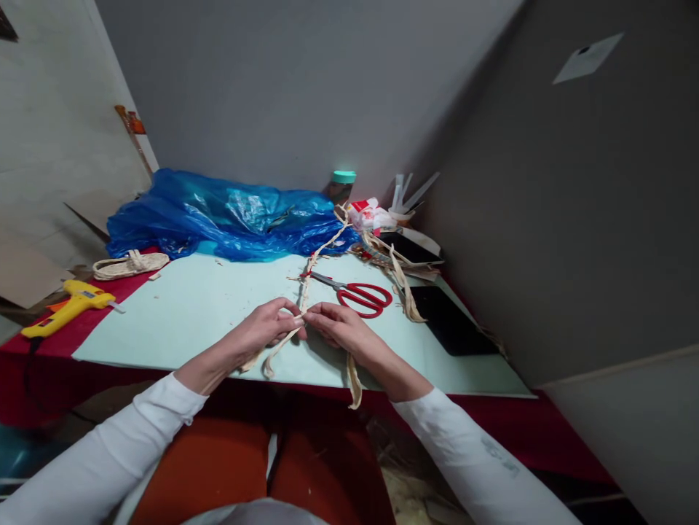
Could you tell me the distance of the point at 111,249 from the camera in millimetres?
342

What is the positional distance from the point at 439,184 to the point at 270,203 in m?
0.444

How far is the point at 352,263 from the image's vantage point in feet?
1.717

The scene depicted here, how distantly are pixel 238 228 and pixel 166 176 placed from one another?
28.4 cm

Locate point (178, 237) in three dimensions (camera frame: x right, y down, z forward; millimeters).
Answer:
(-383, -76, 435)

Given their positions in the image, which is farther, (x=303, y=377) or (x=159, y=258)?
(x=159, y=258)

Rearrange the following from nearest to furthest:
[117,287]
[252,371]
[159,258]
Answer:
[252,371] < [117,287] < [159,258]

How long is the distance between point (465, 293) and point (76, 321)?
0.660 meters

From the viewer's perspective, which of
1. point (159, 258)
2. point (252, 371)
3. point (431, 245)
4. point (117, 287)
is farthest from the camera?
point (431, 245)

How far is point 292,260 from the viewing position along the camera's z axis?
487mm

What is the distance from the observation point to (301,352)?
30.4cm

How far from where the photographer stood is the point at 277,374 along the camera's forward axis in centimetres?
27.0

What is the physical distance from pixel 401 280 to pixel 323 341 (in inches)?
8.69

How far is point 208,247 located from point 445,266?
21.08 inches

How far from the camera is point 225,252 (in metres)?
0.457

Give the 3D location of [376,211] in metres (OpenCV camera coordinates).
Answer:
(0.063, -0.174, 0.622)

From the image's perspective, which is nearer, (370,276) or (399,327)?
(399,327)

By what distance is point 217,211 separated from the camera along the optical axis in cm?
48.4

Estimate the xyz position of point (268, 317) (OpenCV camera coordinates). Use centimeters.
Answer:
(-10.4, 9.5, 27.5)

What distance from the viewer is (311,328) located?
33.6 centimetres

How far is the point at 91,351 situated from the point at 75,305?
0.101 metres

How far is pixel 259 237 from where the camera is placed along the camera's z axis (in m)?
0.514
